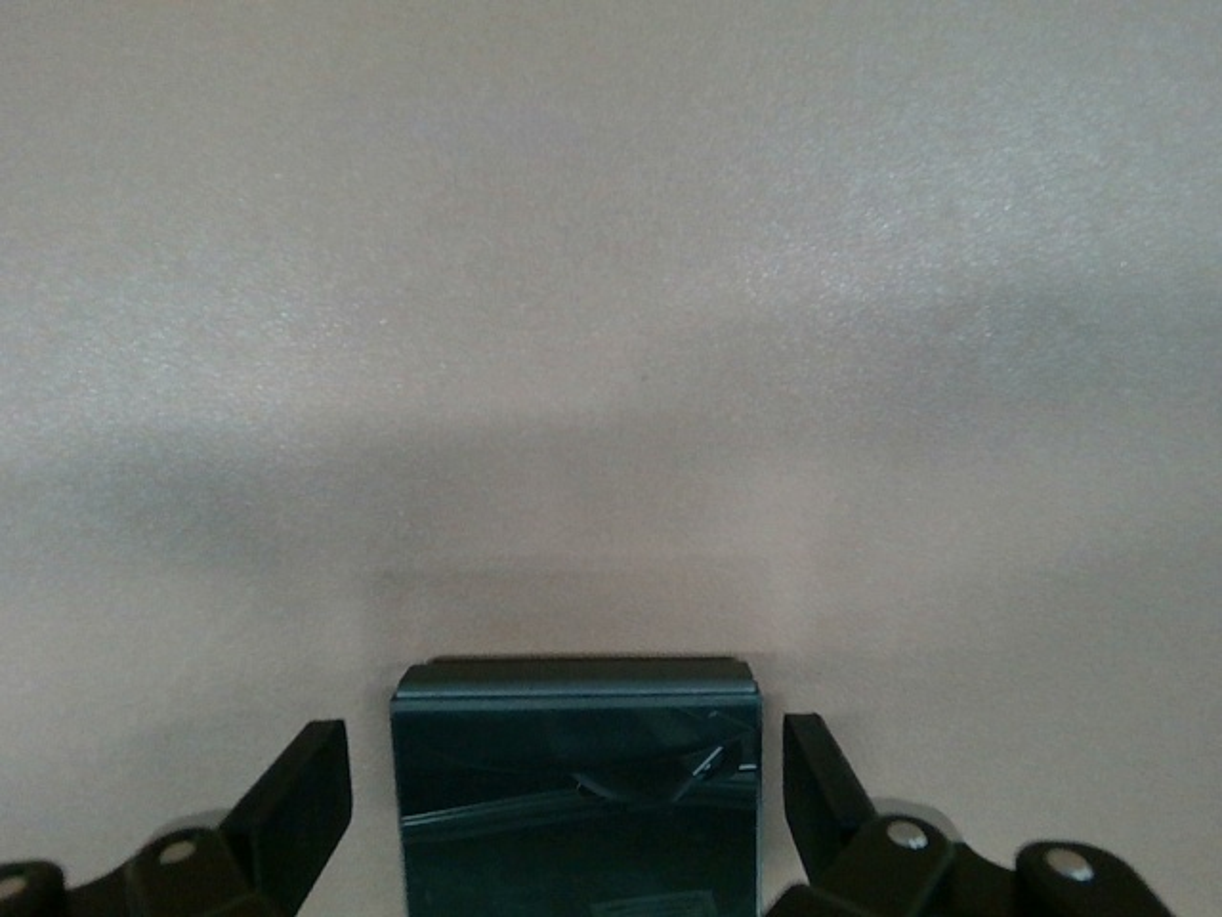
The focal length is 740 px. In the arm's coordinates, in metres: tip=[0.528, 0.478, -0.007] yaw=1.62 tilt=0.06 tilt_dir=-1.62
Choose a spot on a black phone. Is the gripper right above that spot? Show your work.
Black phone: pixel (571, 803)
Where the gripper would land: (566, 730)
Offset right in the image ≈ 0.003 m
Offset up in the image ≈ -0.004 m
Image right, in the arm's axes = (cos(yaw), sin(yaw)) = (cos(1.62), sin(1.62)) = (-0.049, 0.999)
Image up, in the arm's axes = (-sin(yaw), cos(yaw)) = (-0.999, -0.049)
Move = offset right × image right + offset up × image up = 0.003 × (-0.049, 0.999) + (-0.004) × (-0.999, -0.049) = (0.004, 0.003) m
Target = tip + move = (0.528, 0.478) + (0.004, 0.003) = (0.532, 0.481) m
Length of the move = √(0.004² + 0.003²) = 0.005 m
Lined up (within 0.02 m)? 0.005 < 0.02, so yes
